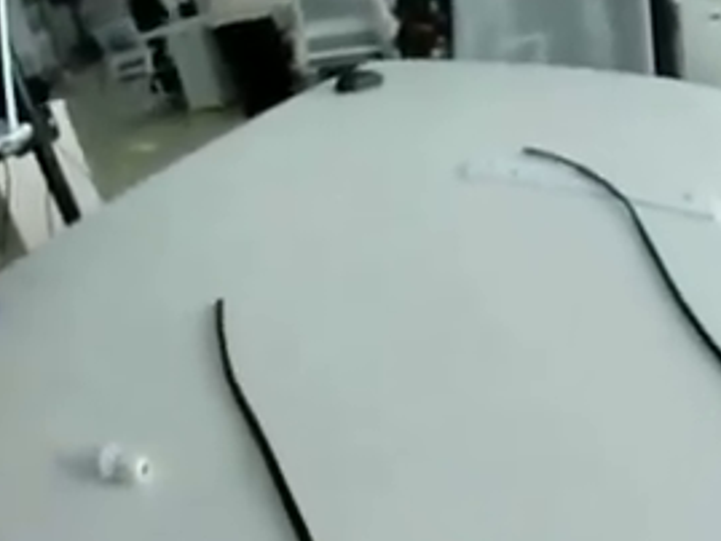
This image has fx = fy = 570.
Query: Estimate depth: the spot at column 290, row 325. Tell me briefly.
Result: The range from the camera to the spot at column 290, row 325 is 43.8 cm.
Query: depth of the gland at column 121, row 459
Tell me briefly.
Result: The camera is separated from the gland at column 121, row 459 by 30.8 cm.
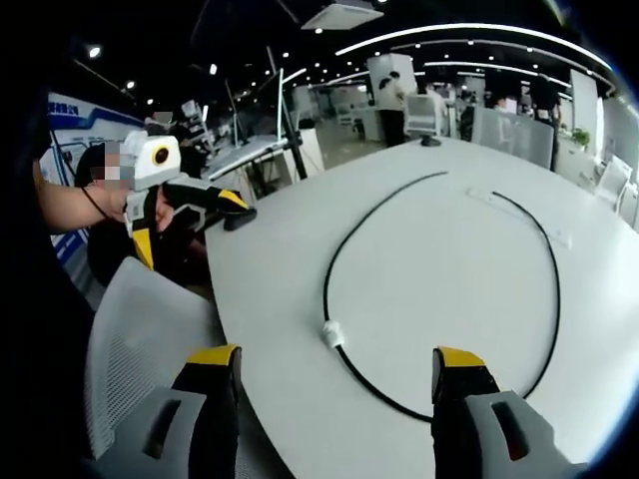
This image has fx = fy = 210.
Query: Estimate depth: the spot at column 315, row 305. Tell me briefly.
Result: The range from the camera to the spot at column 315, row 305 is 28.6 cm.
Query: depth of the spot at column 224, row 265
Tell me briefly.
Result: The camera is separated from the spot at column 224, row 265 by 40.2 cm.
